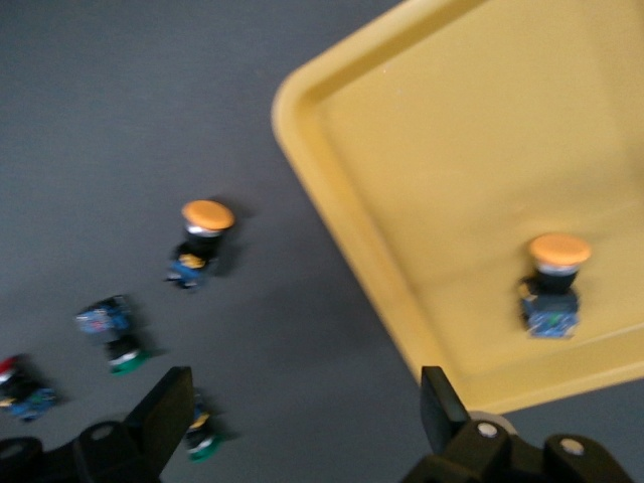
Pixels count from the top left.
To bring the yellow tray at (464,130) to the middle of the view, should the image content be dragged left or right?
left
Does the orange-yellow-capped button at (206,213) come after or before the image centre in a left-to-right scan?
before
